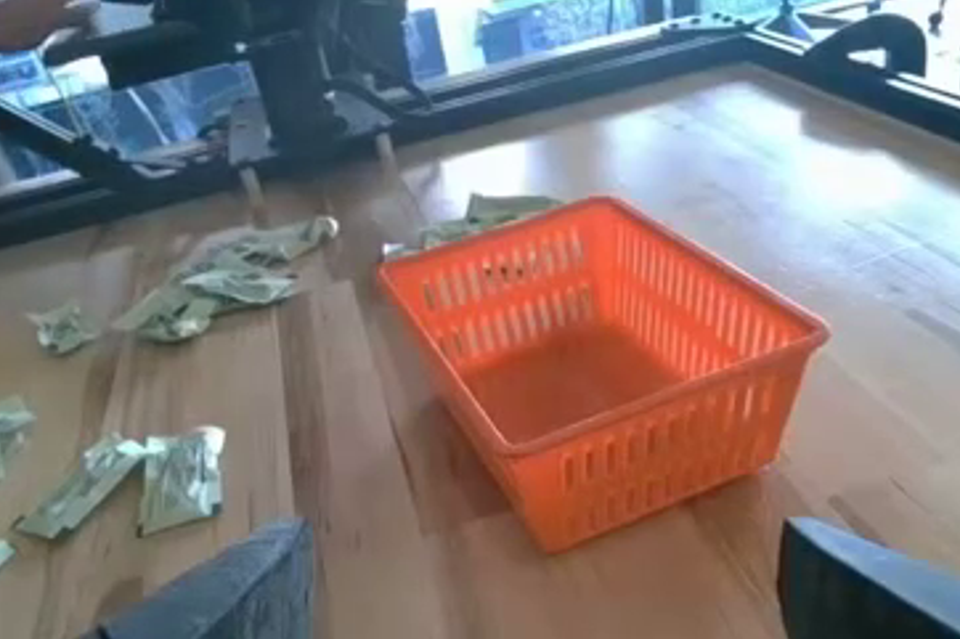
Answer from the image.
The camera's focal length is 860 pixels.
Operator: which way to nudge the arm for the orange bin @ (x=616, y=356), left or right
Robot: Right.
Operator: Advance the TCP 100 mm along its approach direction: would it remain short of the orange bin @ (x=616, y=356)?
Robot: Yes.
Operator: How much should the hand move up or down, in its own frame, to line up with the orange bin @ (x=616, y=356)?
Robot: Down by 57 mm.
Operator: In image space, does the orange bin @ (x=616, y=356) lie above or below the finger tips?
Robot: Above.
